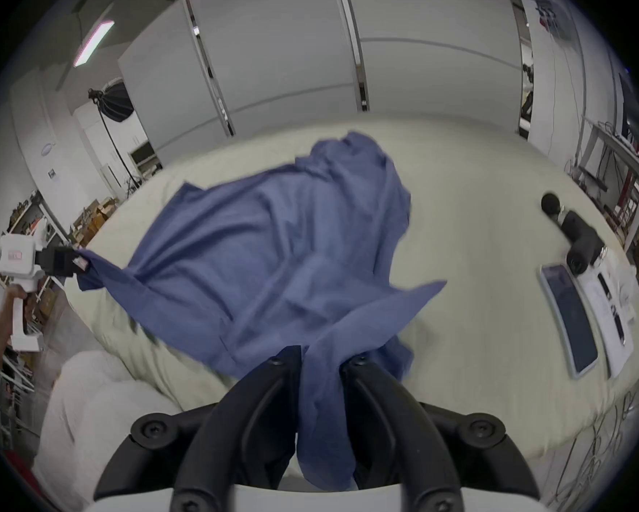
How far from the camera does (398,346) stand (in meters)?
0.159

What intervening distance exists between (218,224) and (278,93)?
1.341 metres

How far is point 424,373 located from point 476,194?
30.6 centimetres

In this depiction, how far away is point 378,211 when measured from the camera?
250 mm

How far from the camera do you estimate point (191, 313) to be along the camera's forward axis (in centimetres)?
21.0

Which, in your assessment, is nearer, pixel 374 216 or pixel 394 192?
pixel 374 216

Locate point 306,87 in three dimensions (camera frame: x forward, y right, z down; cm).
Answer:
(107.5, -8.1, -111.6)

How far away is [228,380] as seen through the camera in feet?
0.525

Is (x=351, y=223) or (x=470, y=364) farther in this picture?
(x=351, y=223)

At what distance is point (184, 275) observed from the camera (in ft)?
0.853

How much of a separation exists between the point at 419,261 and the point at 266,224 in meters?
0.211

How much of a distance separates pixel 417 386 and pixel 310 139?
644 mm

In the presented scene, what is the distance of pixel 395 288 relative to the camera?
20.1cm

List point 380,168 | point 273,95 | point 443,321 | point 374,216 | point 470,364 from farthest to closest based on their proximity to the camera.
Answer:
1. point 273,95
2. point 380,168
3. point 374,216
4. point 443,321
5. point 470,364

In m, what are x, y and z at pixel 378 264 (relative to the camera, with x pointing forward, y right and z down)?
(0.228, 0.067, 0.010)

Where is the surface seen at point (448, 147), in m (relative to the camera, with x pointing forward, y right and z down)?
(0.411, 0.326, -0.275)

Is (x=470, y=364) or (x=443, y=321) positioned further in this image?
(x=443, y=321)

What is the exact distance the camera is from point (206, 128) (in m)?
1.327

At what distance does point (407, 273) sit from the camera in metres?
0.216

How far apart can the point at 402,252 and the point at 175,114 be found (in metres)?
2.055

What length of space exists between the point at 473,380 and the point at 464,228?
195 millimetres

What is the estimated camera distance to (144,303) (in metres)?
0.233

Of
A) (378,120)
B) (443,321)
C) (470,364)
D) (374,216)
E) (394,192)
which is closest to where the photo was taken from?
(470,364)
